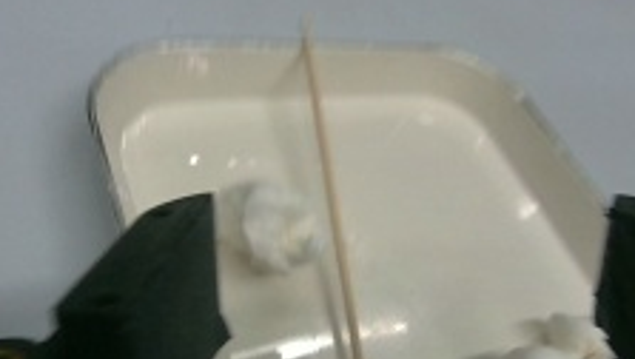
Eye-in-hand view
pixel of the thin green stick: not in view
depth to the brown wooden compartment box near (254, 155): not in frame
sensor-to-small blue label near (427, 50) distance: can't see any small blue label
